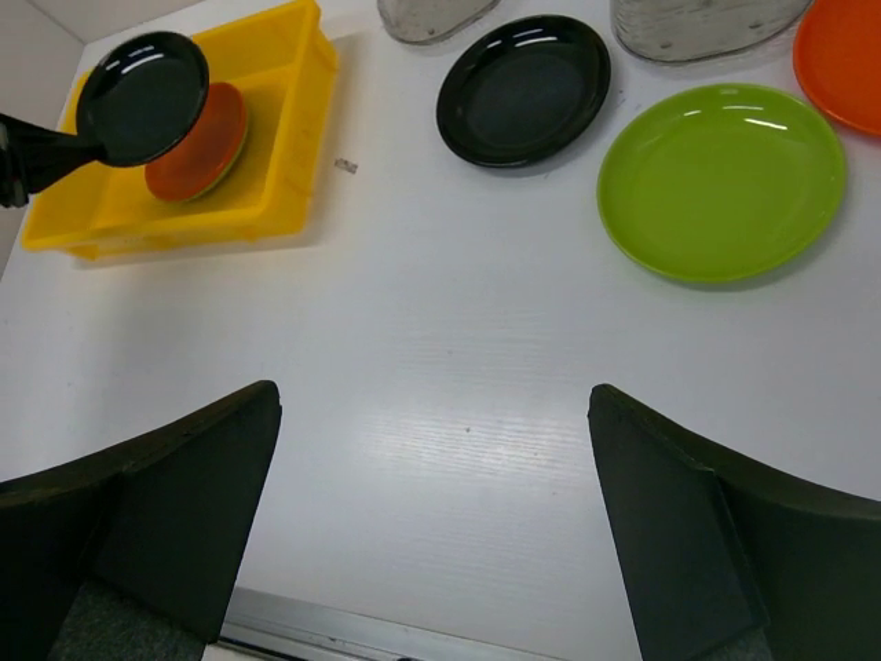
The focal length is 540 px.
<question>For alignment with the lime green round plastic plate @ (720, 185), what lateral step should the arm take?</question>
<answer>right by 7.5 in</answer>
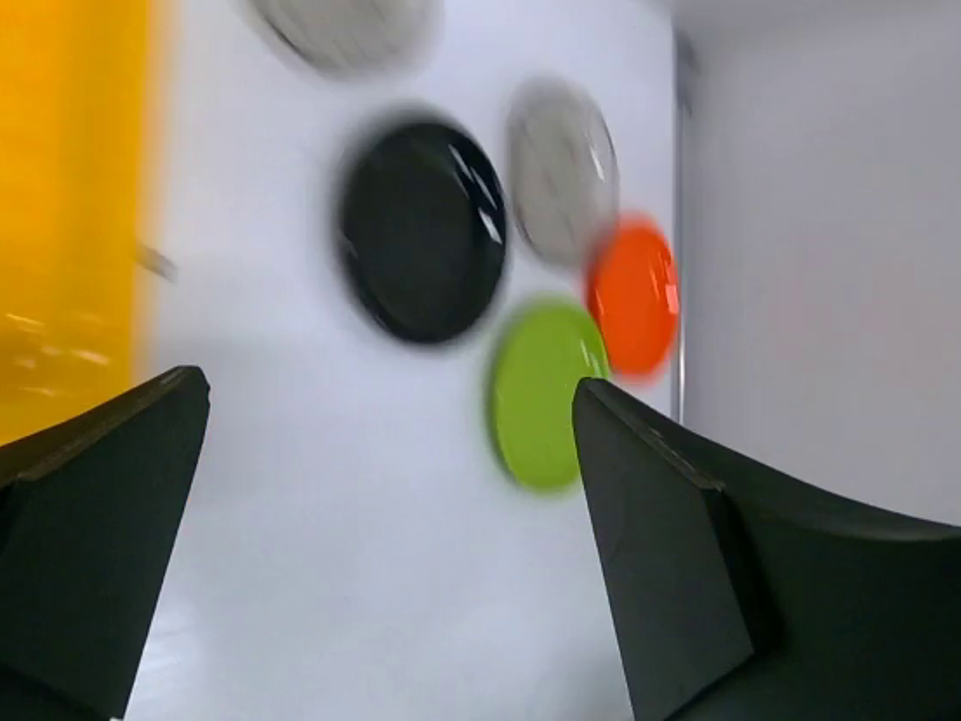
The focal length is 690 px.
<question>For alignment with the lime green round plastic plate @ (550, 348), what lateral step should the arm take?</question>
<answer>right by 4.4 in</answer>
